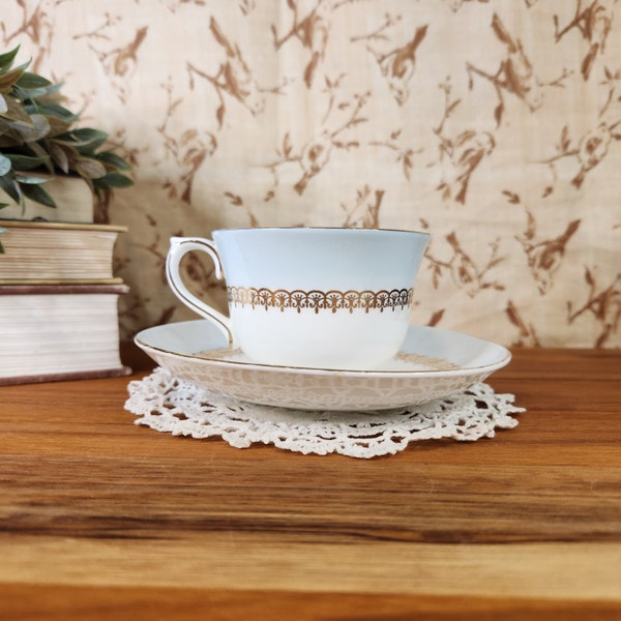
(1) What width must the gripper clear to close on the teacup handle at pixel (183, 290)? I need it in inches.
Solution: 0.9
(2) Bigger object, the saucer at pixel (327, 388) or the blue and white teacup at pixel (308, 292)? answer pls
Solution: saucer
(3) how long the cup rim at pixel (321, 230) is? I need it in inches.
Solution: 3.2
